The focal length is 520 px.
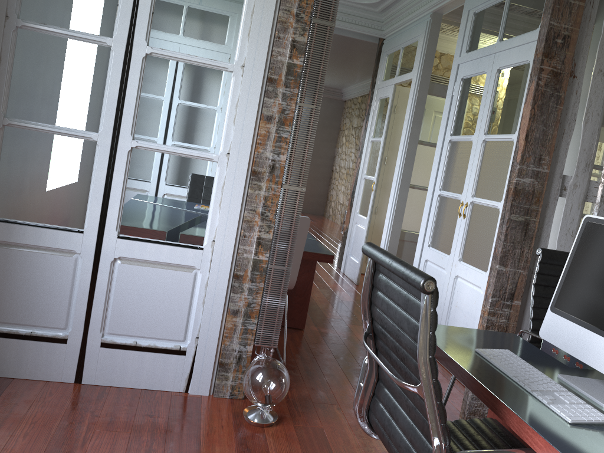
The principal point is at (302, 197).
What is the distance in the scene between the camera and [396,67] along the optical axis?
5572 millimetres

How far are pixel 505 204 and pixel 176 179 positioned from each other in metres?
1.67

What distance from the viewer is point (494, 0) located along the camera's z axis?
3.72 metres

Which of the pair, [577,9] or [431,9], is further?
[431,9]

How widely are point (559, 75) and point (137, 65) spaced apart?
207cm

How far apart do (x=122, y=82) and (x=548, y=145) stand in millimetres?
2108

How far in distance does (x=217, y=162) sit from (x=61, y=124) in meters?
0.71

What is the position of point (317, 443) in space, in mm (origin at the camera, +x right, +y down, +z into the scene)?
(67, 1095, 2326)

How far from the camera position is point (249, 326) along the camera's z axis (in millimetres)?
2572

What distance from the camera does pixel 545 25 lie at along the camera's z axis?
2620 mm

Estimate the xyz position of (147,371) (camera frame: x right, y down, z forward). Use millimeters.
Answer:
(-746, 844, 2526)

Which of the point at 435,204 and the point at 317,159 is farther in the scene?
the point at 317,159

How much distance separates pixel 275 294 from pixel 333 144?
10109mm

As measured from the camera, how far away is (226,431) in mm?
2290

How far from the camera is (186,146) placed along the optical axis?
247 cm

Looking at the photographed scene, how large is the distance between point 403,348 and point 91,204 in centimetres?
165

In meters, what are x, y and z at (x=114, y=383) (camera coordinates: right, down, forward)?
(-0.90, 0.89, 2.50)

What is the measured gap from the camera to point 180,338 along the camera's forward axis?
8.37 ft

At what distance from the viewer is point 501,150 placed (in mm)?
3351

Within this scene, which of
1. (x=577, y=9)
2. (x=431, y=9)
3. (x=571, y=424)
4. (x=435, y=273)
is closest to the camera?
(x=571, y=424)

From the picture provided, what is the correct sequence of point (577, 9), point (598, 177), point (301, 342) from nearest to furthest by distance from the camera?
point (577, 9), point (301, 342), point (598, 177)

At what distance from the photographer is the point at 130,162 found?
243cm
